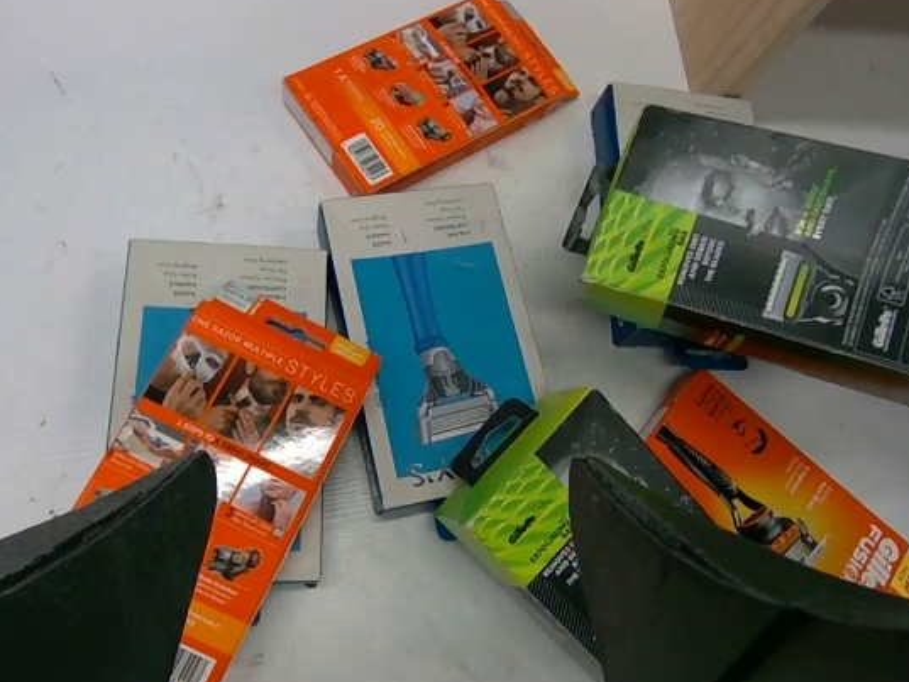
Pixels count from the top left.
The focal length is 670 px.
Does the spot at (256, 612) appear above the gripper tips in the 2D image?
Nope.
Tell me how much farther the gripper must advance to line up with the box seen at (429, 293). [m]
Approximately 0.214 metres.
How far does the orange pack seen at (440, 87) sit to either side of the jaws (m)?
It comes to 0.016 metres to the right.
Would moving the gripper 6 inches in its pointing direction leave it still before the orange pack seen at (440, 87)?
yep
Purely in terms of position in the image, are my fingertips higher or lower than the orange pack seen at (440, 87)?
The fingertips are lower in the image.
